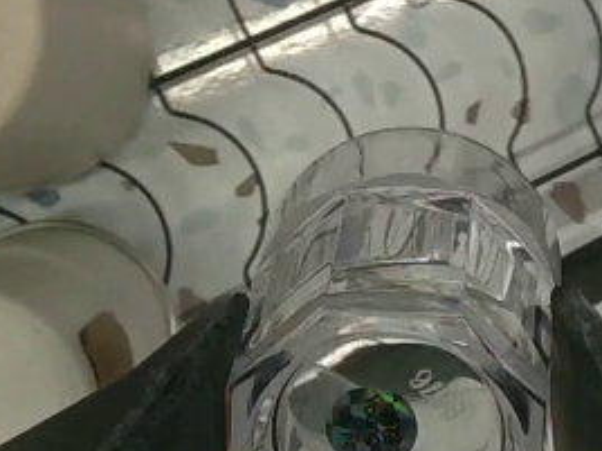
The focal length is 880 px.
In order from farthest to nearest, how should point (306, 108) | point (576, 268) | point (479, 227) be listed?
point (306, 108) > point (576, 268) > point (479, 227)

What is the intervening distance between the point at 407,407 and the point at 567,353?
24 millimetres

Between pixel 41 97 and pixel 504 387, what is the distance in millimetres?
124

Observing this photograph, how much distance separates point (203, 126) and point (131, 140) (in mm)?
25

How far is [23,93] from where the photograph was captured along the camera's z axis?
176mm

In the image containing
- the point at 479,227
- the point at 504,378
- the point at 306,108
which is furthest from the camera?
the point at 306,108

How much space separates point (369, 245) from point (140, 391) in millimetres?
45

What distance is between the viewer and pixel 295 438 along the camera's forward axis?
0.104m

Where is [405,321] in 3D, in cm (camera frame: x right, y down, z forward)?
(1.5, 1.3, 12.2)

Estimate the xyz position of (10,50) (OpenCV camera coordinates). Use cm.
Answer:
(-5.4, -3.3, 17.3)

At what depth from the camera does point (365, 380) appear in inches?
4.90

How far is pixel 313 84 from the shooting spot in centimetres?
33.0

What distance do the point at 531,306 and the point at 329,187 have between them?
0.045 meters

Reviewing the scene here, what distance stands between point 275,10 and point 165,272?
0.104m

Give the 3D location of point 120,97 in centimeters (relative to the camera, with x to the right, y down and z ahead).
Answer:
(-5.1, -3.7, 26.4)

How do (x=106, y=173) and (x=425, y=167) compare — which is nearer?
(x=425, y=167)

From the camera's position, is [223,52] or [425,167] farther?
[223,52]

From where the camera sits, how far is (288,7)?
327mm

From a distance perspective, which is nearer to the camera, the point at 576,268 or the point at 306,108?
the point at 576,268

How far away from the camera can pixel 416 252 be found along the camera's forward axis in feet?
0.447

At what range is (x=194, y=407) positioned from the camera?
0.102m

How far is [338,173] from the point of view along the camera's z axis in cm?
16.6

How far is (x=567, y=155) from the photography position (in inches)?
13.54
